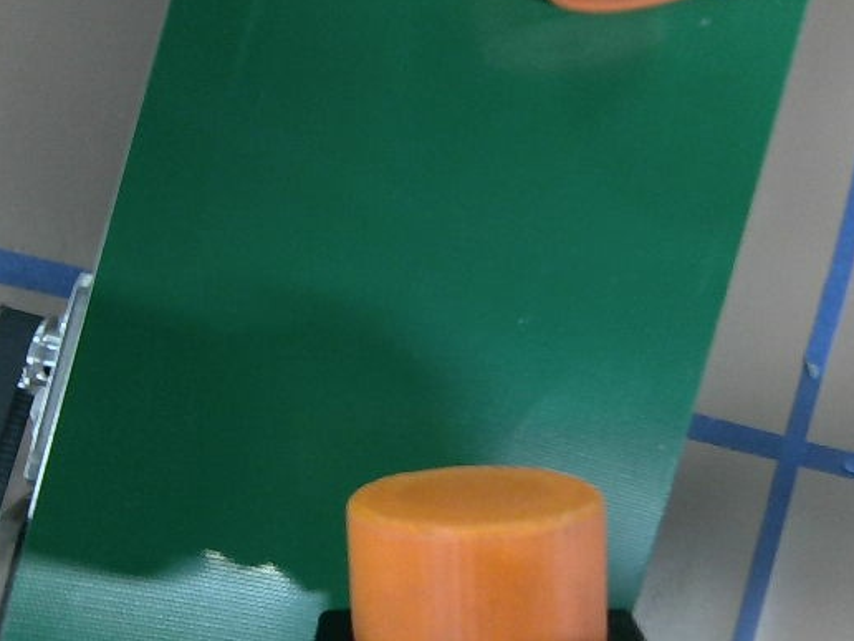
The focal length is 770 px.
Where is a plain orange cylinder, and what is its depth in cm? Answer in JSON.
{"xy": [480, 562], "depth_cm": 11.4}
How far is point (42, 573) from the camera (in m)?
0.169
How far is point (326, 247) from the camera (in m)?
0.175
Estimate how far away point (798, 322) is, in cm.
28.8
